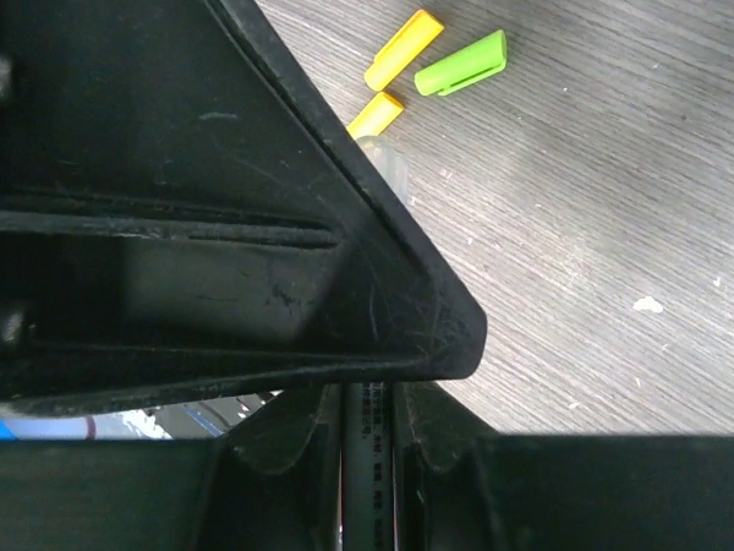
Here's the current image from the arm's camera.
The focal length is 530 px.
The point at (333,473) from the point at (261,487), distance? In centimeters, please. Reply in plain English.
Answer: roughly 5.3 cm
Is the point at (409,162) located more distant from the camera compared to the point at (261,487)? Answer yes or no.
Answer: yes
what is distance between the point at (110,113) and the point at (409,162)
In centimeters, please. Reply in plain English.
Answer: My estimate is 20.0 cm.
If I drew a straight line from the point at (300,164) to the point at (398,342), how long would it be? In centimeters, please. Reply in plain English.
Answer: Around 3.6 cm.
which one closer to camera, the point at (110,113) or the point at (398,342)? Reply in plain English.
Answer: That's the point at (110,113).
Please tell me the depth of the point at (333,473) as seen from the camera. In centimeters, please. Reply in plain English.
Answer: Estimated at 9.5 cm.
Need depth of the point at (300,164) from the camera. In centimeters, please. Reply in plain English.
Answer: Maybe 8.1 cm.
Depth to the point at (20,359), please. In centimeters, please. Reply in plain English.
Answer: The camera is 6.7 cm from the point at (20,359).
